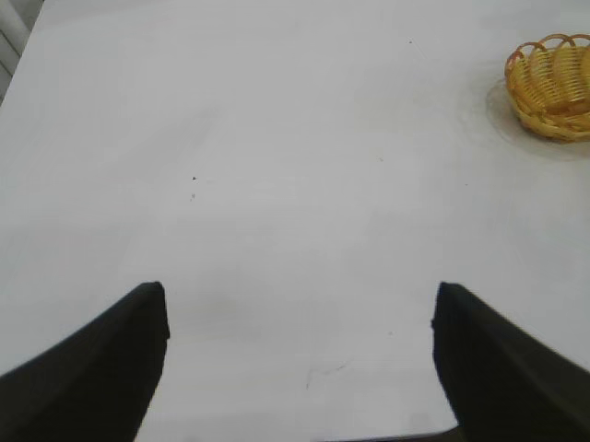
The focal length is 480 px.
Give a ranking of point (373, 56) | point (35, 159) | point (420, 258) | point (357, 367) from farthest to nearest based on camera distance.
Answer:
point (373, 56) → point (35, 159) → point (420, 258) → point (357, 367)

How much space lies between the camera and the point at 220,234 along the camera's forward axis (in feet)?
1.298

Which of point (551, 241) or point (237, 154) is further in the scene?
point (237, 154)

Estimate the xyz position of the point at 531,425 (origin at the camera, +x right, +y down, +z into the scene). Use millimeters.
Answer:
(38, 36, 79)

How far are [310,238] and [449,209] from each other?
12.3cm

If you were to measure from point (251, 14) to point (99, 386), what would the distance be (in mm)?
552

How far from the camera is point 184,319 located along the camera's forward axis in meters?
0.354

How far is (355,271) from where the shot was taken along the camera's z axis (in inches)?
14.78

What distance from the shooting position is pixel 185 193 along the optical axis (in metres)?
0.419

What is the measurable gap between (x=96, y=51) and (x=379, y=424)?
0.473 meters

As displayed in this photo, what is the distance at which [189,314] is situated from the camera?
14.02 inches

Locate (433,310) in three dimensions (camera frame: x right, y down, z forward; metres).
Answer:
(0.099, 0.076, 0.356)

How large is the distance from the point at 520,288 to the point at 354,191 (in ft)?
0.500

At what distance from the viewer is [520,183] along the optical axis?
423mm

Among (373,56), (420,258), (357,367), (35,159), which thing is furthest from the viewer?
(373,56)

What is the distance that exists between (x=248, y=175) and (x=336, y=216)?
9.0 centimetres

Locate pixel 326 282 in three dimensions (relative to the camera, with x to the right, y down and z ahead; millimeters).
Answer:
(20, 57, 370)

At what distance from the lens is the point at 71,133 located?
46.0cm

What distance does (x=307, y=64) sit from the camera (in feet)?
1.692

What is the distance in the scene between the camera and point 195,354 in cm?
34.0

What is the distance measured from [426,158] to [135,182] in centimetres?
26.4

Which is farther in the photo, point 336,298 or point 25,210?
point 25,210

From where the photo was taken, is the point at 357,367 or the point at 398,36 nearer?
the point at 357,367
